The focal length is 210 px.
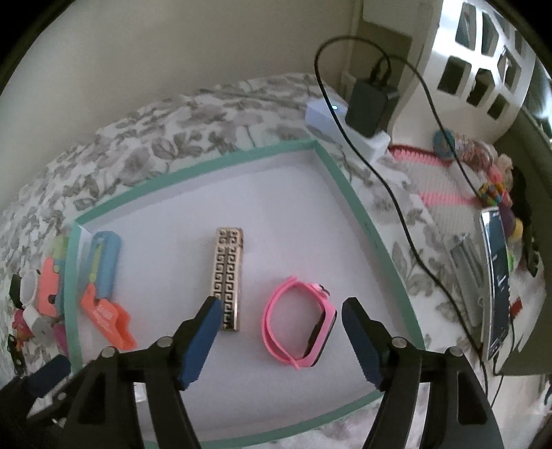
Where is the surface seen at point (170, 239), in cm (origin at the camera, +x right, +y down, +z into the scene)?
(-10.0, -0.4, 17.7)

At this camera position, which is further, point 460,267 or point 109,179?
point 109,179

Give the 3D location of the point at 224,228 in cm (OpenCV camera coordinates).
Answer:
(-4.4, -1.2, 16.5)

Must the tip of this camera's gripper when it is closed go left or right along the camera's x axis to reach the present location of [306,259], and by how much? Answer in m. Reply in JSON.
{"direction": "right", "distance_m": 0.021}

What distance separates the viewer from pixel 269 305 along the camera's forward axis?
14.4 cm

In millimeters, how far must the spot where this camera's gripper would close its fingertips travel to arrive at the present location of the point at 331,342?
56

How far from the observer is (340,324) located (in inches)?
5.93

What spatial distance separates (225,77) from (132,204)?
35.4cm

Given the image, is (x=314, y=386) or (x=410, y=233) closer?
(x=314, y=386)

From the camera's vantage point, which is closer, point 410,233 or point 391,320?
point 391,320

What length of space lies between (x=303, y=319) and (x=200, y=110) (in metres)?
0.327

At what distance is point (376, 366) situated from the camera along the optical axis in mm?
64

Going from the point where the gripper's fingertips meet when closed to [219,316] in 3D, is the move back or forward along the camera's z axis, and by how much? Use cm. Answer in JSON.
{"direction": "back", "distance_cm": 2.4}

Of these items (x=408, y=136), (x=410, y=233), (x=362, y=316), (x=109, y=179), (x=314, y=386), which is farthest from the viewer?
(x=408, y=136)

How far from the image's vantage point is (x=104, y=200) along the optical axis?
19.8cm

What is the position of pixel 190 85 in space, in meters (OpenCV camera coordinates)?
(-0.189, -0.335, 0.330)

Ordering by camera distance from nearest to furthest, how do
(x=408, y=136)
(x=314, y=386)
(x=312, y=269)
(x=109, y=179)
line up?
(x=314, y=386) → (x=312, y=269) → (x=109, y=179) → (x=408, y=136)

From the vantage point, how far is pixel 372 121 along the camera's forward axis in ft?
0.611

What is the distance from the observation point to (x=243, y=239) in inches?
7.03

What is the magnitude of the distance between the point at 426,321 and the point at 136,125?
1.610 feet

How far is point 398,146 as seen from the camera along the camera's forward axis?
25.4 cm

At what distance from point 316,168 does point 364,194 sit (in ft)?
0.191

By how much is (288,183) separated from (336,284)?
4.21 inches

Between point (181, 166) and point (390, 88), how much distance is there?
9.85 inches

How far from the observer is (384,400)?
0.045 metres

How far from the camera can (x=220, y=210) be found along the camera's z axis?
19.0 cm

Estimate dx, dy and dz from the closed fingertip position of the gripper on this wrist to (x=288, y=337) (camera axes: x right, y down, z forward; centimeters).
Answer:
(0.5, 3.3, 1.7)
